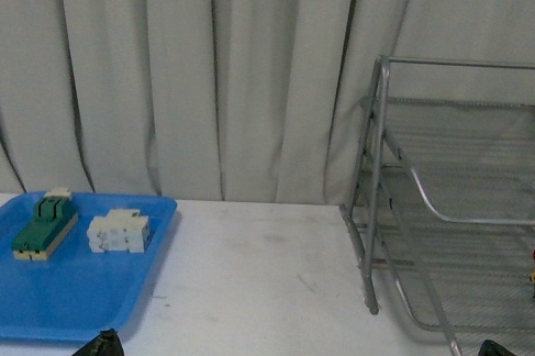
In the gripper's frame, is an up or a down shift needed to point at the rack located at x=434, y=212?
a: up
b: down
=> b
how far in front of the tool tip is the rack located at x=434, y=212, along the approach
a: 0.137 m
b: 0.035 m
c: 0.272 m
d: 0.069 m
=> c
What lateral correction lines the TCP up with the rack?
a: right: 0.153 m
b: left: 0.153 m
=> a
